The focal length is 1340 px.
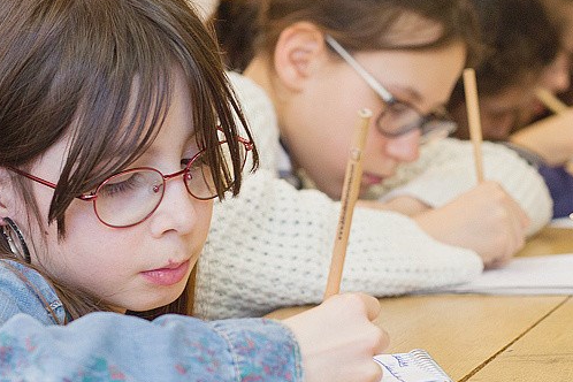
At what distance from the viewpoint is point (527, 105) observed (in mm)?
2782

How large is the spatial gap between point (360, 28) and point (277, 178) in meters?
0.33

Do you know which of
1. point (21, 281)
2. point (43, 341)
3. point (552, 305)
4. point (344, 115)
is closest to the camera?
point (43, 341)

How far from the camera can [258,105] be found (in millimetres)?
1609

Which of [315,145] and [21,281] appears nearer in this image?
[21,281]

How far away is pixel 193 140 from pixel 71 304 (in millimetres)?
169

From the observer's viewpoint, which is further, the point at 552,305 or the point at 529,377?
the point at 552,305

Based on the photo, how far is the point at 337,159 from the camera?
1.79m

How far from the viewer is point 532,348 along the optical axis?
115 centimetres

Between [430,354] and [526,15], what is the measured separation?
156 centimetres

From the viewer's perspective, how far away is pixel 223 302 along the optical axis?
1402 millimetres

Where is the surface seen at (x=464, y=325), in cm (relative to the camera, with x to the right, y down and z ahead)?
(17, 13, 129)

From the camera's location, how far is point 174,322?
0.86m

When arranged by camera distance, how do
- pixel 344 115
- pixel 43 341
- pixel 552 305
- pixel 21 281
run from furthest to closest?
pixel 344 115 > pixel 552 305 > pixel 21 281 > pixel 43 341

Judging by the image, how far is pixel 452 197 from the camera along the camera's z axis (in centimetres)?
184

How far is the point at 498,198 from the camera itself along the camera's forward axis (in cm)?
165

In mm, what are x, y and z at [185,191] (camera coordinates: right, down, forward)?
(-80, 0, 1063)

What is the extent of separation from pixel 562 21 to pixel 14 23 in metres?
1.96

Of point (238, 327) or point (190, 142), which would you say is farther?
point (190, 142)

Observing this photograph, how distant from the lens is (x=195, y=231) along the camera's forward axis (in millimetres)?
1078

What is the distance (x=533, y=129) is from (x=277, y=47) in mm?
992

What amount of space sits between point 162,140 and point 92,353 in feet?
0.91

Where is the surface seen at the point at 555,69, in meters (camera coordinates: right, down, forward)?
(0.55, -0.25, 2.80)
